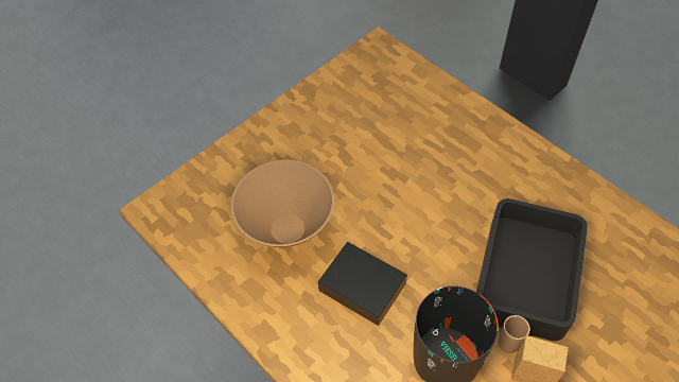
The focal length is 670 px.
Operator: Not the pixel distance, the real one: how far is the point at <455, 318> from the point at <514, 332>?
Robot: 8.1 cm
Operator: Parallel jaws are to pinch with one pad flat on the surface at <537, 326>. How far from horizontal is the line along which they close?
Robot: 1°
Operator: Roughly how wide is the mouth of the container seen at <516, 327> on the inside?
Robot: 2.8 cm
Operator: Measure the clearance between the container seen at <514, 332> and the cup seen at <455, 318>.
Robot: 2.4 cm
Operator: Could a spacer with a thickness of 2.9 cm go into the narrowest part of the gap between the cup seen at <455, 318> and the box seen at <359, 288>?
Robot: yes
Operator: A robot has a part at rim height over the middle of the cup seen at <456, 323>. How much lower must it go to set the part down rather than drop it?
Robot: 11.4 cm
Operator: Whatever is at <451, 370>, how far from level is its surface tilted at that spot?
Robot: 89°
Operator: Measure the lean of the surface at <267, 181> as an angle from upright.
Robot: 30°
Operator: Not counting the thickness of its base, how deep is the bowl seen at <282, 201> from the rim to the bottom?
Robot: 7.3 cm
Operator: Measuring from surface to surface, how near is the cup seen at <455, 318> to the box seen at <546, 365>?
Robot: 3.7 cm
